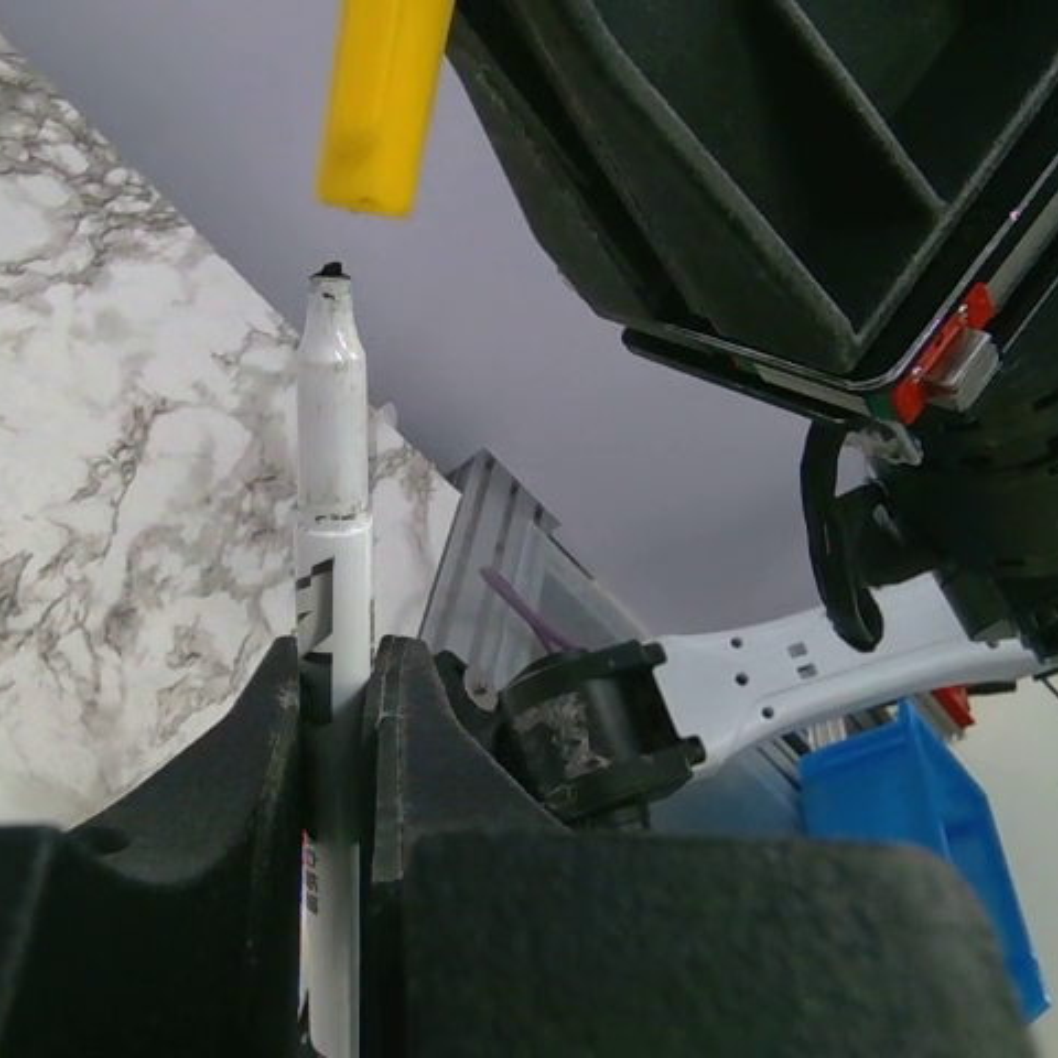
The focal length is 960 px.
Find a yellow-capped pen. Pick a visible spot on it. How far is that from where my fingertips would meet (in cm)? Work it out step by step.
Where the fingertips would meet: pixel (347, 659), depth ≈ 14.9 cm
Yellow-capped pen: pixel (389, 54), depth ≈ 9.4 cm
Forward = object depth − fingertip depth = 9.4 − 14.9 = -5.5 cm
Right of the fingertips ≈ 0.7 cm
Down from the fingertips ≈ -6.7 cm
Total distance = √(forward² + right² + down²) = √((-5.5)² + 0.7² + (-6.7)²) = 8.7 cm
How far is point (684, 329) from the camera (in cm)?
14.4
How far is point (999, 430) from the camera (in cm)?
17.5
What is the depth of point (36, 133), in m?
0.558
